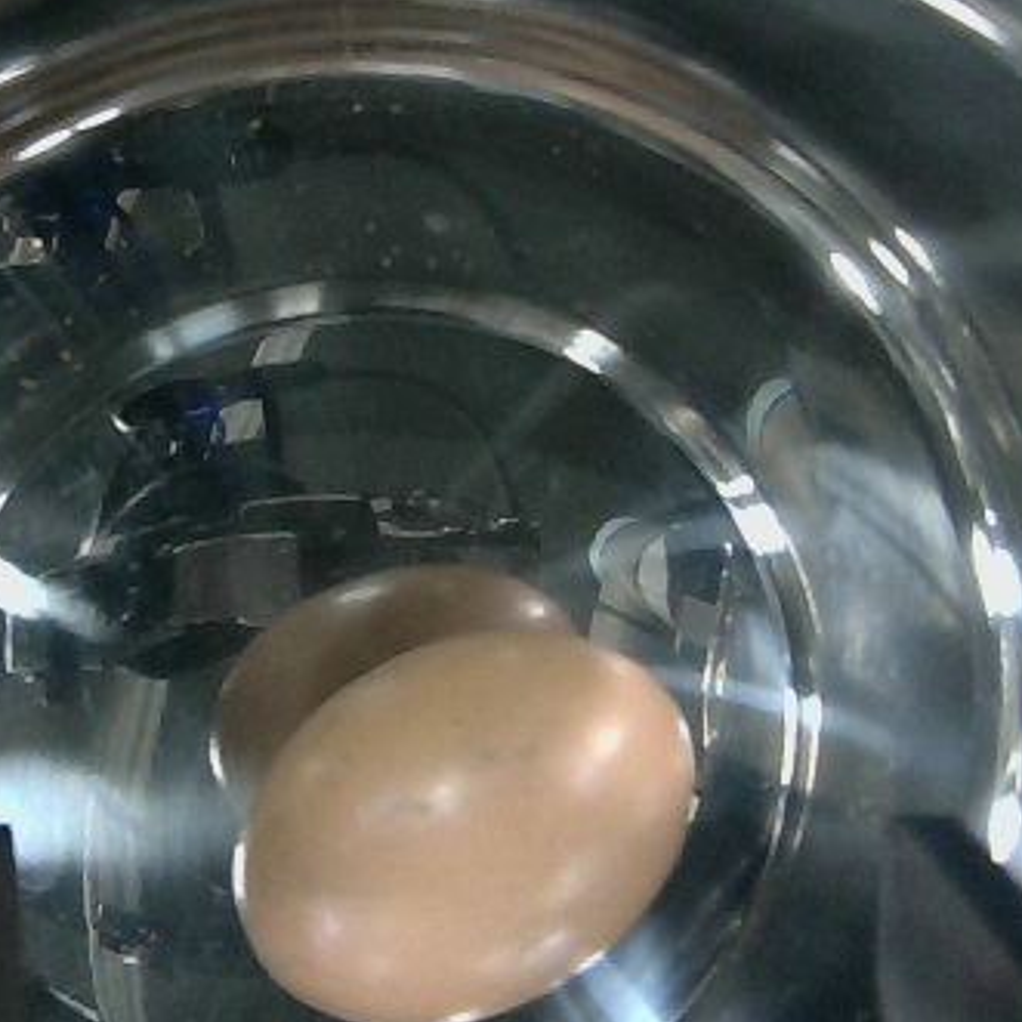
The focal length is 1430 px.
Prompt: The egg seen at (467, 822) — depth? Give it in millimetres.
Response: approximately 159 mm

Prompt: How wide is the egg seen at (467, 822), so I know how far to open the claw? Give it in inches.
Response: approximately 2.2 in

